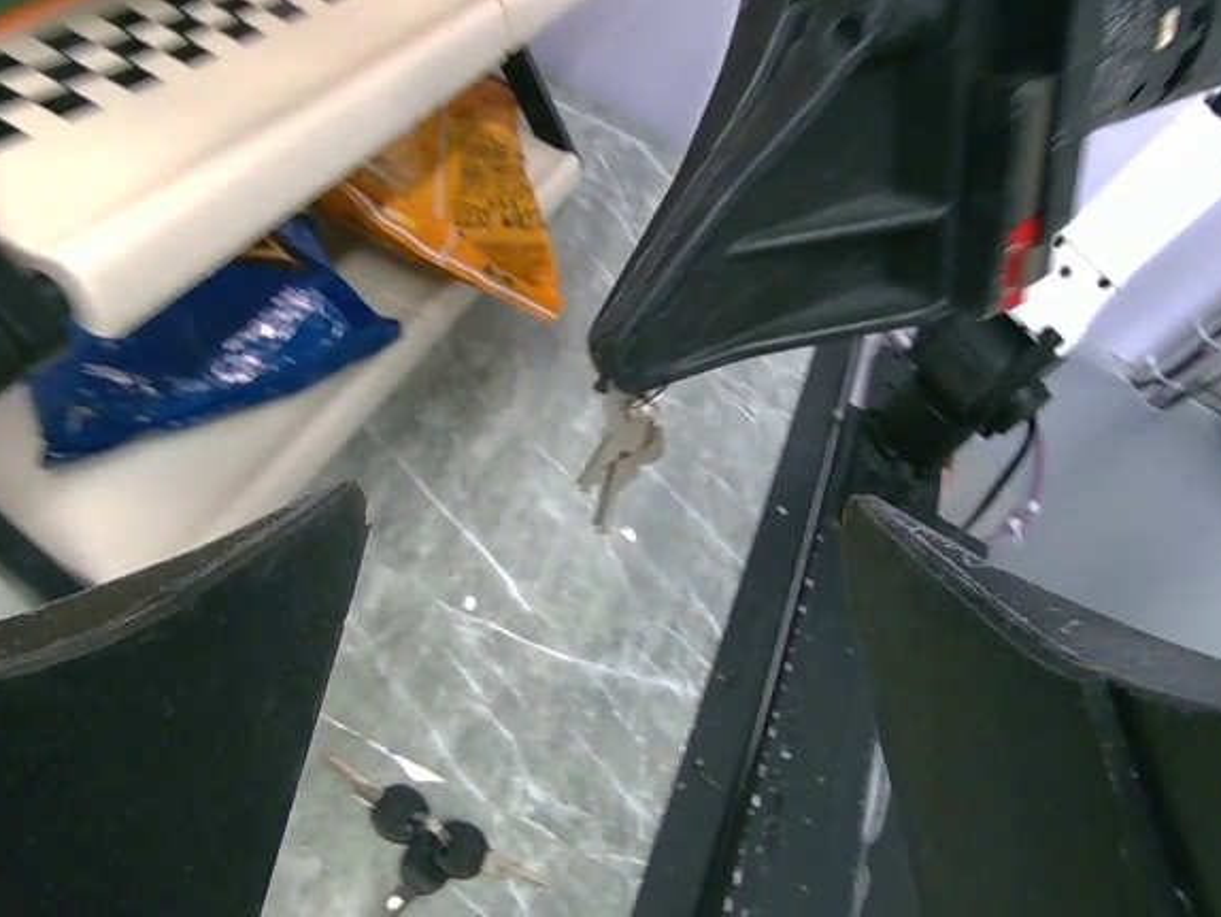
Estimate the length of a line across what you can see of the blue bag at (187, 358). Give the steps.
True size: about 15.7 cm
Opposite edges: (44, 429), (346, 281)
Size in pixels = sqrt((346 - 44)^2 + (429 - 281)^2) = 336 px
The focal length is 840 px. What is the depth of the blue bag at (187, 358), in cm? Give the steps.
Distance = focal length * true size / size in pixels = 840 * 15.7 / 336 = 39.2 cm
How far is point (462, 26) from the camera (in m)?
0.34
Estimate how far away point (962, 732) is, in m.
0.09
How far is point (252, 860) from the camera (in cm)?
10.9
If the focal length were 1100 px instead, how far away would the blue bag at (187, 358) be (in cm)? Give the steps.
Distance = focal length * true size / size in pixels = 1100 * 15.7 / 336 = 51.4 cm
